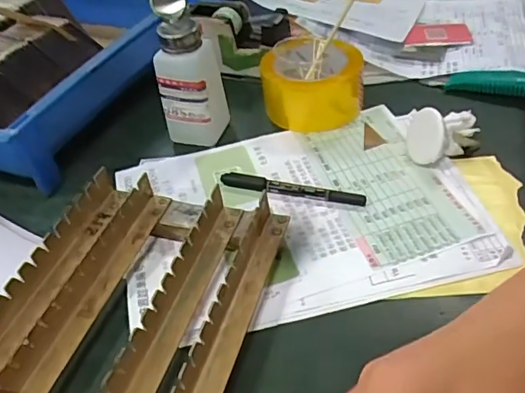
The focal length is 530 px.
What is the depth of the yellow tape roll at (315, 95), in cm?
57.7
